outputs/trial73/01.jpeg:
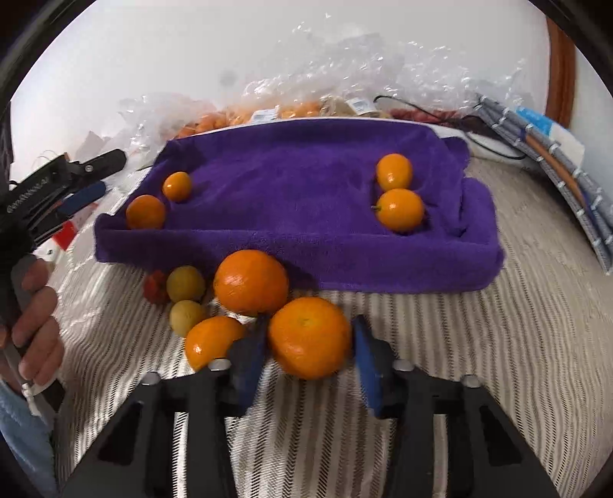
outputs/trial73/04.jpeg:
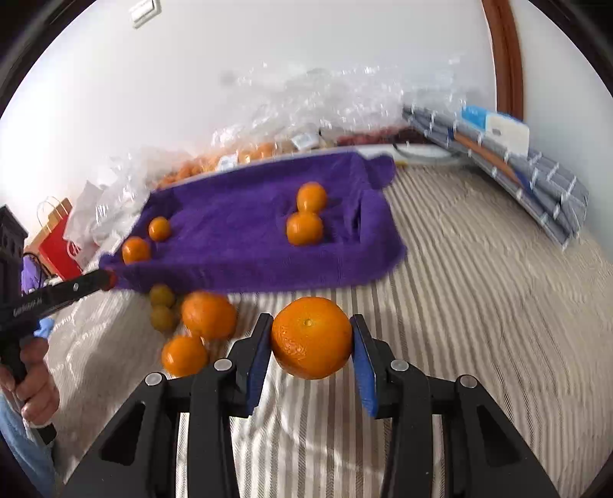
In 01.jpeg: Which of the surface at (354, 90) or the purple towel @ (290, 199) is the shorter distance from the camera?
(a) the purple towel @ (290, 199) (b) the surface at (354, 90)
(a)
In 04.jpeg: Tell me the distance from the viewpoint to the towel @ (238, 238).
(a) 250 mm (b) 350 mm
(a)
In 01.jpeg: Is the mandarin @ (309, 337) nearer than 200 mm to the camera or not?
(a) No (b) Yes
(b)
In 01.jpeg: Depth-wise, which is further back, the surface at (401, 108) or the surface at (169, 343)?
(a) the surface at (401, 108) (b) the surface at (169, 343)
(a)
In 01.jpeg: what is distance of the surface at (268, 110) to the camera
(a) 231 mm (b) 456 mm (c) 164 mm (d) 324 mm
(d)
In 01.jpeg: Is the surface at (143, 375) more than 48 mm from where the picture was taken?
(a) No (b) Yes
(b)
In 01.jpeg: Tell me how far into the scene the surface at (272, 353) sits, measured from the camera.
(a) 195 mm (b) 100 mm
(b)
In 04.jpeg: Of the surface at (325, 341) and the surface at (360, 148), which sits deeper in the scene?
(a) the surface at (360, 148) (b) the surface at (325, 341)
(a)
